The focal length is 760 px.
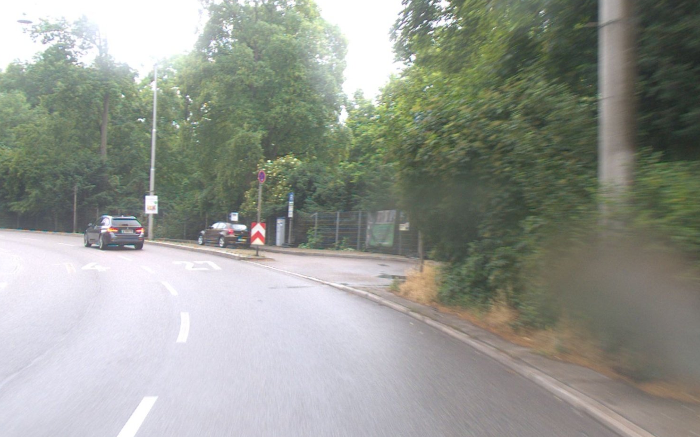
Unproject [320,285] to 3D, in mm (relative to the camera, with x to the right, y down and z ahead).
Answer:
(-684, 1480, 17691)

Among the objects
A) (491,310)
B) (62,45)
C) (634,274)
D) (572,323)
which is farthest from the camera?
(62,45)

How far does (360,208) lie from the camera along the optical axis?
3997cm

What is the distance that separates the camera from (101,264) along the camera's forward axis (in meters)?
24.4

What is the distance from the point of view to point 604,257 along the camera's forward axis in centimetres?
760

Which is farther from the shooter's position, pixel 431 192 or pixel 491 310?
pixel 431 192

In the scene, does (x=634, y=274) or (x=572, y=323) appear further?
(x=572, y=323)

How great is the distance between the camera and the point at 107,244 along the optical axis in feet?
110

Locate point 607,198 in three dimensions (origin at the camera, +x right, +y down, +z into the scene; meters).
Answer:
(2.41, -0.18, 7.03)

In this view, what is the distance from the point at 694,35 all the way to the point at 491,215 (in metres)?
3.90

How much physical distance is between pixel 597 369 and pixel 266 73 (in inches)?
1717

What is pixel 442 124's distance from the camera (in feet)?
42.3

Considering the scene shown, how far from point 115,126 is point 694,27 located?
69410mm

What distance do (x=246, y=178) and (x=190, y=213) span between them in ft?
16.2

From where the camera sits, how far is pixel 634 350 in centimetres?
688

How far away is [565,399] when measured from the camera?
6467 millimetres

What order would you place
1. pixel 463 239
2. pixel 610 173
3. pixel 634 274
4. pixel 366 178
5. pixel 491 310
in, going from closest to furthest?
pixel 634 274 → pixel 610 173 → pixel 491 310 → pixel 463 239 → pixel 366 178

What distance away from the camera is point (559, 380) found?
699 cm

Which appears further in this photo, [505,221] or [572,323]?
[505,221]

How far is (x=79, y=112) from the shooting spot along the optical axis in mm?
70429

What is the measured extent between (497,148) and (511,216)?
40.2 inches

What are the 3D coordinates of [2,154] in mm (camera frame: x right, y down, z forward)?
(-28602, -4994, 63968)

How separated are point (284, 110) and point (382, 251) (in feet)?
55.2
